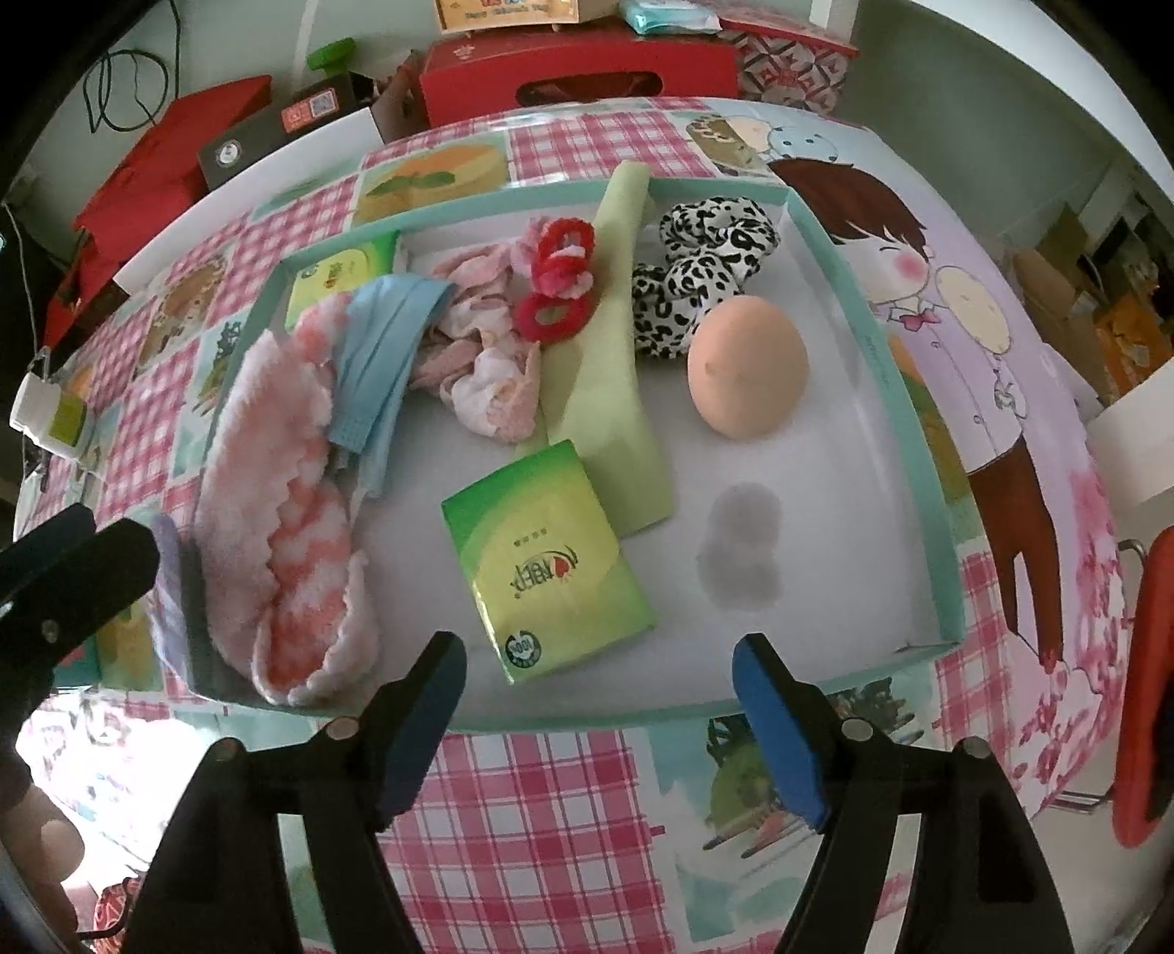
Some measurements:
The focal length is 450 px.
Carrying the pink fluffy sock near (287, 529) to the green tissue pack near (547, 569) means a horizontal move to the right in the frame.
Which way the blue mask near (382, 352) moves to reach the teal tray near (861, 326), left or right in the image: right.
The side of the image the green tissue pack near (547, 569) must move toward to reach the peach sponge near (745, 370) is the right.
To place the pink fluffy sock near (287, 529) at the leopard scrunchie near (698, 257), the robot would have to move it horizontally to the right in the image.
